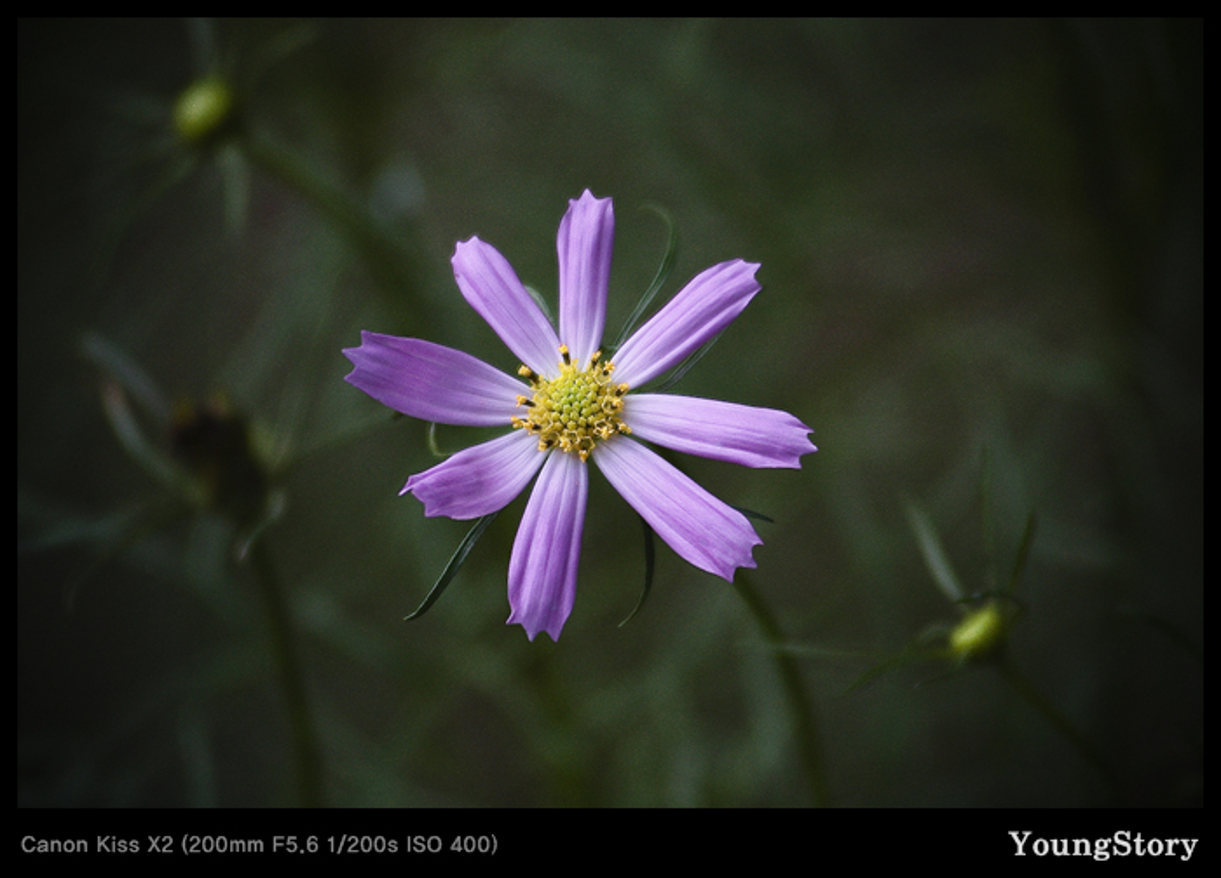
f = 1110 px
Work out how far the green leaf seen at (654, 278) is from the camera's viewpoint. 0.144 m
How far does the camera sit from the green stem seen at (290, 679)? 0.194 m
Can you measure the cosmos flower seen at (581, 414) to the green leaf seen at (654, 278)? 0.025 m
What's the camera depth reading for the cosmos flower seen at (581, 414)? 0.158 m
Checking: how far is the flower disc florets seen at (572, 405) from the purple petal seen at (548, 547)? 0.022 m
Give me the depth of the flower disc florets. 0.158 m
